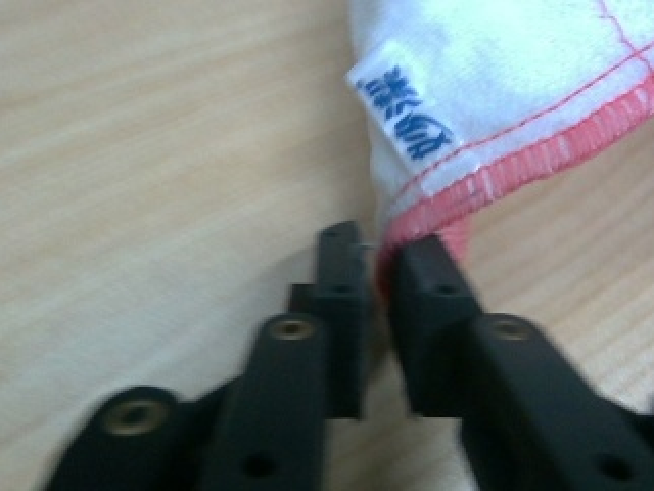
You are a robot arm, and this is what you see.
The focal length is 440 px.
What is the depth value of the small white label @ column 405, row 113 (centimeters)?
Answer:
8.9
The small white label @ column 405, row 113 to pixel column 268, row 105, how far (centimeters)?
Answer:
6.6
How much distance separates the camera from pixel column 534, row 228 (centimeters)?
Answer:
12.1
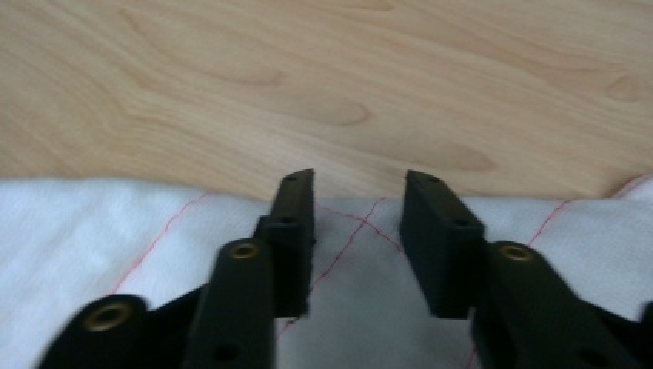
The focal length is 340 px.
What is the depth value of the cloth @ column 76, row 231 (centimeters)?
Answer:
12.1
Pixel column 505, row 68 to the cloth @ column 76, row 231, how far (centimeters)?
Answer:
18.4
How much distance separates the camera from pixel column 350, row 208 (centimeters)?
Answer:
12.1
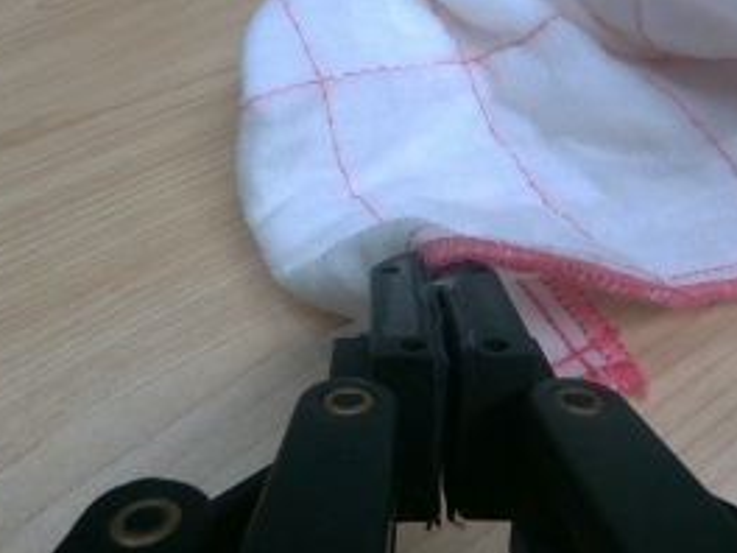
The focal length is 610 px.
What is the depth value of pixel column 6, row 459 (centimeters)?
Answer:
12.7
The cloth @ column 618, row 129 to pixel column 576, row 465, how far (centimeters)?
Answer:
11.9
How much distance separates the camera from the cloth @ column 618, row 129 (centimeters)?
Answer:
15.5
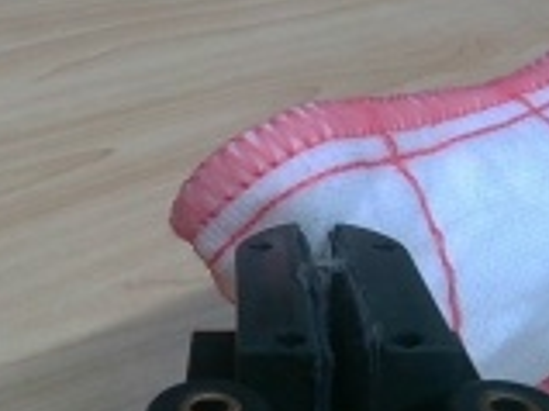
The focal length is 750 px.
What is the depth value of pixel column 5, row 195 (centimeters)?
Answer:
24.4
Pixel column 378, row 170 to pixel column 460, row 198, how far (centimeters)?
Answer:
1.6
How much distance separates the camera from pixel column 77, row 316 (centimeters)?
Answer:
21.7
